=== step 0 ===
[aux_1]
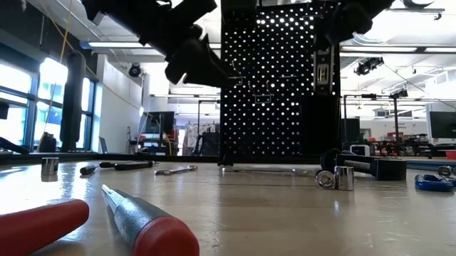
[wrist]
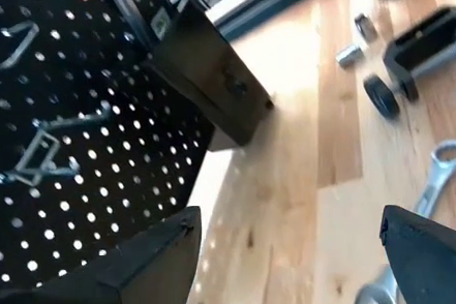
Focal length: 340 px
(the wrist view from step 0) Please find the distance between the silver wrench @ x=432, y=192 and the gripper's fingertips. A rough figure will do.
16 cm
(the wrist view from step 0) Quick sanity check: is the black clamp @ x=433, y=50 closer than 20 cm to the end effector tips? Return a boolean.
false
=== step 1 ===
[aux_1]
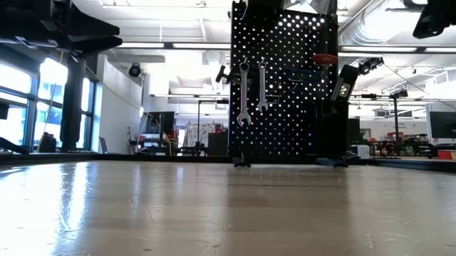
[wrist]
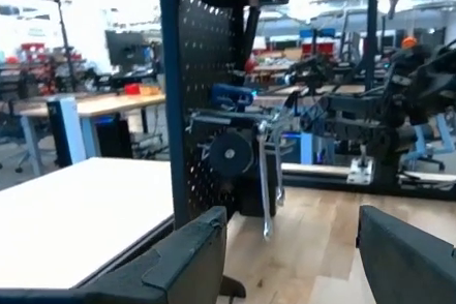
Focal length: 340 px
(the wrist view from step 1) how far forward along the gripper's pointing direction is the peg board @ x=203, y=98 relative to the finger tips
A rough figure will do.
32 cm
